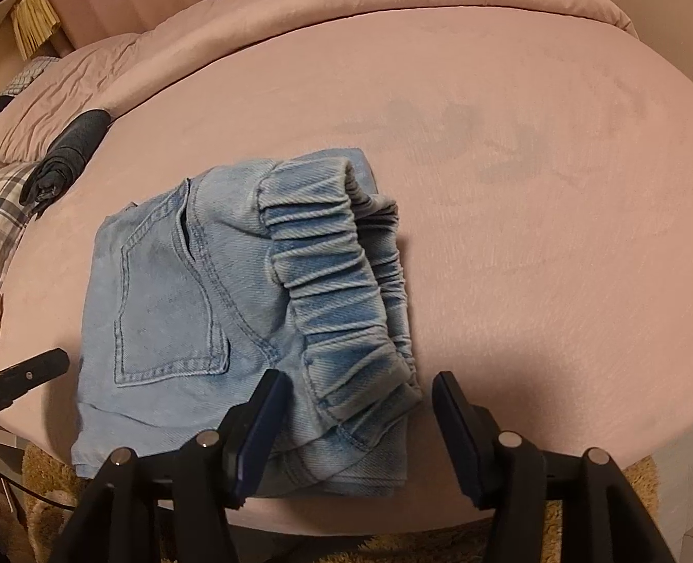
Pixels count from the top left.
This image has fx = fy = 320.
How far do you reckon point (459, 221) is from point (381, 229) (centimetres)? That's roughly 5.8 cm.
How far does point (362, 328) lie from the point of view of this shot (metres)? 0.101 m, roughly.
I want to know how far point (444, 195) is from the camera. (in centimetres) Its depth is about 17.4 cm.
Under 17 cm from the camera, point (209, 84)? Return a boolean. False
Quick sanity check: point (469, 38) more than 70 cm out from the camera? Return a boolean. False
